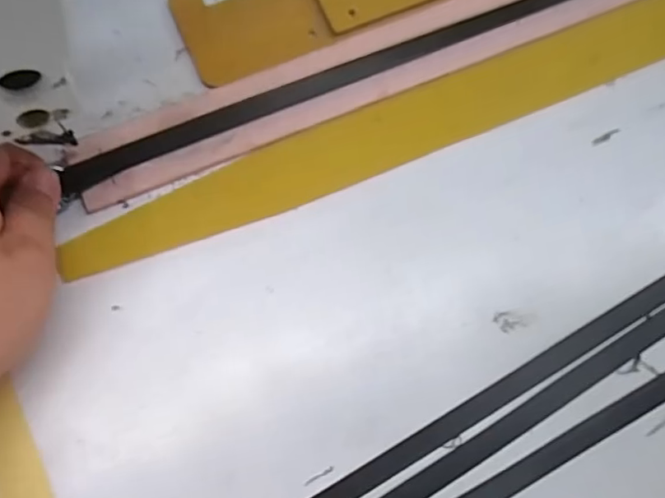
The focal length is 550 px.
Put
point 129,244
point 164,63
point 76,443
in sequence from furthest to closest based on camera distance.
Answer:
1. point 164,63
2. point 129,244
3. point 76,443

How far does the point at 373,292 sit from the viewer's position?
0.972ft

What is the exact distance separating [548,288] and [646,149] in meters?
0.100

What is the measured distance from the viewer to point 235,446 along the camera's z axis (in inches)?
10.68

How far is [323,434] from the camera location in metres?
0.276

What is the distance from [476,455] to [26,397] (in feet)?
0.747

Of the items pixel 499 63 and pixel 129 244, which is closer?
pixel 129 244

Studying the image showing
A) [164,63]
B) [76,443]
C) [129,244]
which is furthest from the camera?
[164,63]

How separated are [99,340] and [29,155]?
10.2 centimetres

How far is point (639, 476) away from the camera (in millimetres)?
284

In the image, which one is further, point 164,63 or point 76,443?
point 164,63

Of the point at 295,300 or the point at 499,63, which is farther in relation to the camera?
the point at 499,63

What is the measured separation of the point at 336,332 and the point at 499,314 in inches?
3.43

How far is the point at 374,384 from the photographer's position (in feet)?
0.934

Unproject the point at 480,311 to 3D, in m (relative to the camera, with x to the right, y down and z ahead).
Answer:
(0.077, 0.034, 0.299)

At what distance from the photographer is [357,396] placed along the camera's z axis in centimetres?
28.2

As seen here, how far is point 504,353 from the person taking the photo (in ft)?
0.956

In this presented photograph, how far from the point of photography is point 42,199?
0.266 meters

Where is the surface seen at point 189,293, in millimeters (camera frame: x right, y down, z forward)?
(-76, 24, 286)

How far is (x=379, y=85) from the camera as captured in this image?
1.065 feet

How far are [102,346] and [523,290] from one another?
0.224 metres

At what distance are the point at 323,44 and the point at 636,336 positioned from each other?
0.768 feet

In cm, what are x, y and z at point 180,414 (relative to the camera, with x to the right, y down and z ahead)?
(-7.8, 8.5, 27.3)
